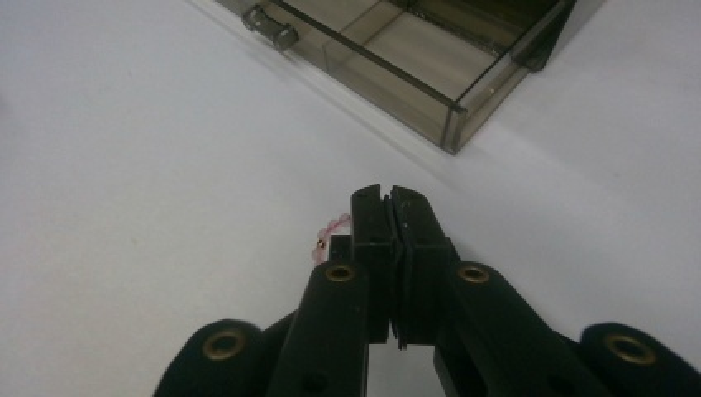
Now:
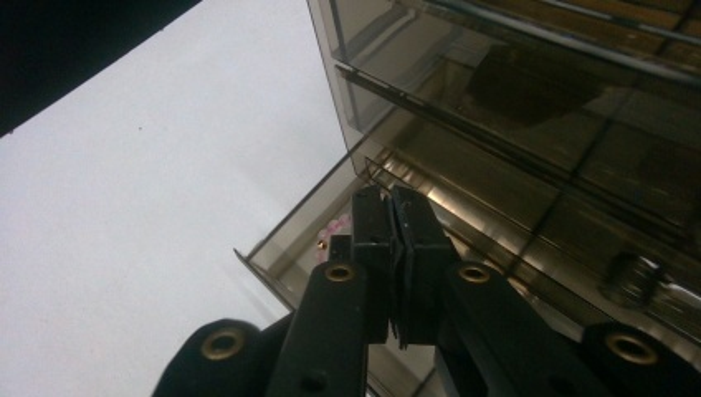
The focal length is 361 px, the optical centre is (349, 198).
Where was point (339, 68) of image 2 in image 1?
out of view
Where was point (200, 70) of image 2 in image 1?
out of view
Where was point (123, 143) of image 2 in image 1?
out of view
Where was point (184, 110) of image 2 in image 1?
out of view
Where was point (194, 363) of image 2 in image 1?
on the gripper
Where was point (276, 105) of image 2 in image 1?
out of view
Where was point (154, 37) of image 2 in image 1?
out of view
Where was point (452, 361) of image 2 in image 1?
on the gripper
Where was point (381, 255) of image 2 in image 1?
on the gripper
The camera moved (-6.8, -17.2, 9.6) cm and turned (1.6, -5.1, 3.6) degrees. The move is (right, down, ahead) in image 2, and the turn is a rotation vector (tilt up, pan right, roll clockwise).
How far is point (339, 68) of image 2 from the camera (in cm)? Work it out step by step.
In image 1: out of view, so can't triangulate
Estimated depth: about 12.1 cm
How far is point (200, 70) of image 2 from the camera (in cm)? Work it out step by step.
In image 1: out of view, so can't triangulate
Estimated depth: about 24.4 cm
